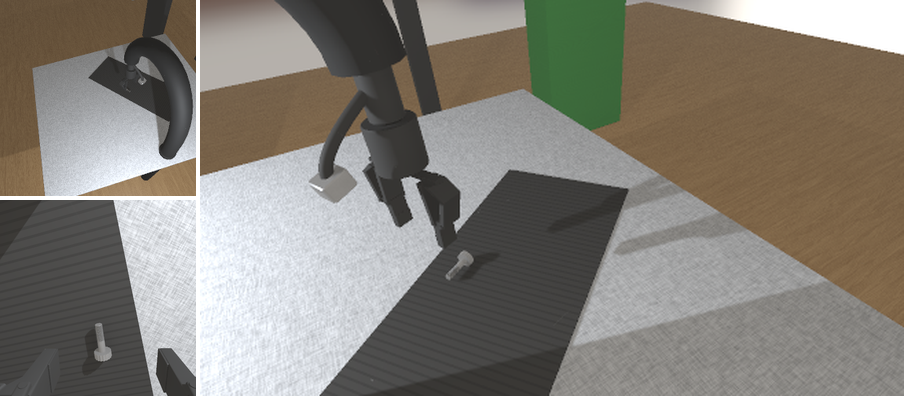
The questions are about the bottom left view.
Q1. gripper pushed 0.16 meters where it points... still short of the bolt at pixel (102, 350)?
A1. no

